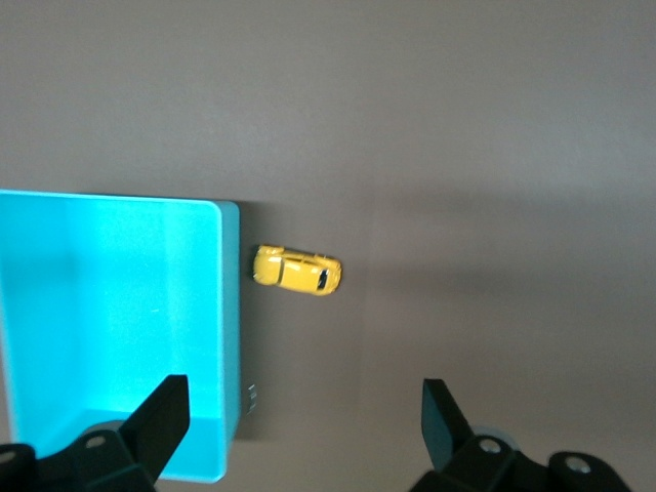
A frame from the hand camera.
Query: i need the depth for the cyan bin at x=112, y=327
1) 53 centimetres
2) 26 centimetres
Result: 1) 53 centimetres
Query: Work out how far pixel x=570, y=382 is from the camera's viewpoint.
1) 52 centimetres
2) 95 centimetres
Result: 1) 52 centimetres
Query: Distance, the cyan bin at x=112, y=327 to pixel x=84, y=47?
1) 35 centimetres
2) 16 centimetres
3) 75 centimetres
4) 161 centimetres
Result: 1) 35 centimetres
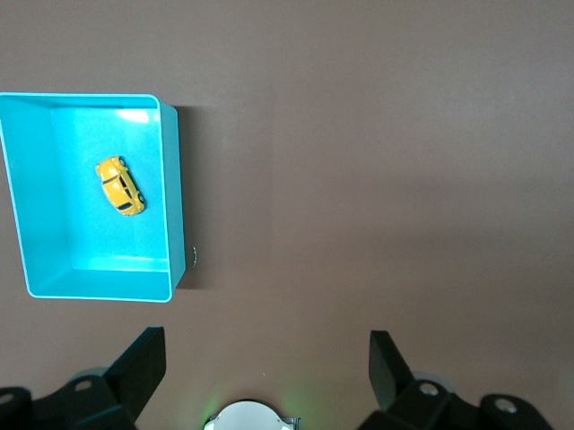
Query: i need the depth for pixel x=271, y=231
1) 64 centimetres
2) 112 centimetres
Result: 1) 64 centimetres
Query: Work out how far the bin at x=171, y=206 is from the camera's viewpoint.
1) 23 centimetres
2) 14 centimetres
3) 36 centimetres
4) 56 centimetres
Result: 4) 56 centimetres
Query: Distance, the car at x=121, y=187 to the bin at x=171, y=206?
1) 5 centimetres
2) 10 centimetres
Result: 2) 10 centimetres
